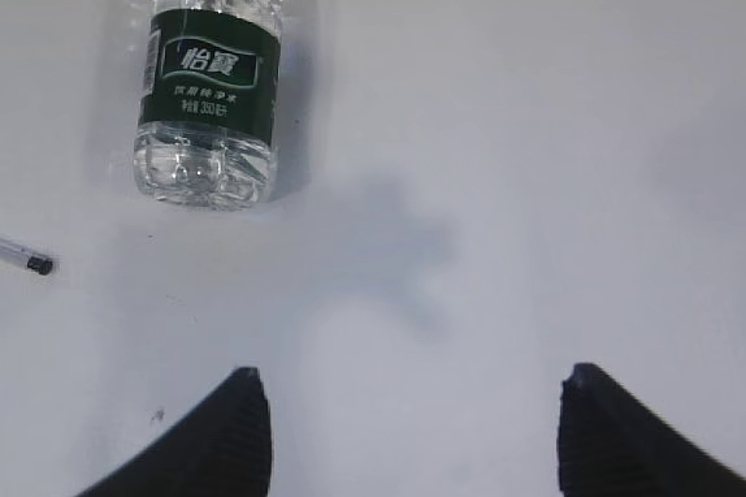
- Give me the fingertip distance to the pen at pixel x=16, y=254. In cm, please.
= 29.4
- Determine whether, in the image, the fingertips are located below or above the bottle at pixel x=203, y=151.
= below
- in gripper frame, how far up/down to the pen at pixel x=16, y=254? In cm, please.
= 6.5 down
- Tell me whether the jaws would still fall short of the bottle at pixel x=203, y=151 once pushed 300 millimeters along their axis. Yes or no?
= no
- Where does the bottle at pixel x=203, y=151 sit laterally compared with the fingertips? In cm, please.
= 9.1 to the left
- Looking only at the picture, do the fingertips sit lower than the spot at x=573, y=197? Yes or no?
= yes
